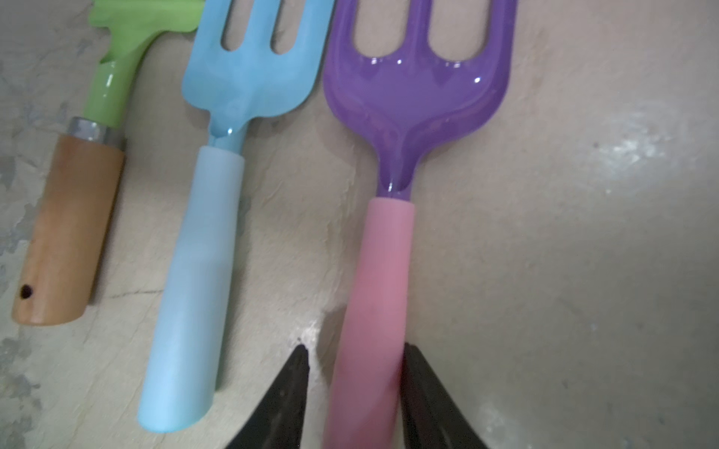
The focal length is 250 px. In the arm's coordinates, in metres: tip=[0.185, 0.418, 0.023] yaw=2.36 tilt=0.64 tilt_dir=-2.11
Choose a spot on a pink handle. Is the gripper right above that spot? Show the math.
Pink handle: pixel (368, 365)
Where the gripper would land: (357, 367)
Gap right in the image ≈ 0.006 m
Gap up in the image ≈ 0.005 m
Image right, in the arm's axes = (cos(yaw), sin(yaw)) = (cos(2.36), sin(2.36)) = (-0.710, 0.704)
Image up, in the arm's axes = (-sin(yaw), cos(yaw)) = (-0.704, -0.710)
Move = gap right × image right + gap up × image up = 0.006 × (-0.710, 0.704) + 0.005 × (-0.704, -0.710) = (-0.008, 0.001) m
Goal = tip + move = (0.185, 0.418) + (-0.008, 0.001) = (0.177, 0.419) m
Length of the move = √((-0.008)² + 0.001²) = 0.008 m
Lined up (within 0.02 m)? 0.008 < 0.02, so yes
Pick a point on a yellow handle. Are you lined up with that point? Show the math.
Yellow handle: pixel (66, 290)
Where the gripper would land: (357, 367)
Gap right in the image ≈ -0.134 m
Gap up in the image ≈ 0.022 m
Image right, in the arm's axes = (cos(yaw), sin(yaw)) = (cos(2.36), sin(2.36)) = (-0.710, 0.704)
Image up, in the arm's axes = (-sin(yaw), cos(yaw)) = (-0.704, -0.710)
Move = gap right × image right + gap up × image up = -0.134 × (-0.710, 0.704) + 0.022 × (-0.704, -0.710) = (0.080, -0.110) m
Goal = tip + move = (0.185, 0.418) + (0.080, -0.110) = (0.265, 0.308) m
Length of the move = √(0.080² + (-0.110)²) = 0.136 m
Lined up (within 0.02 m)? 0.136 ≥ 0.02, so no
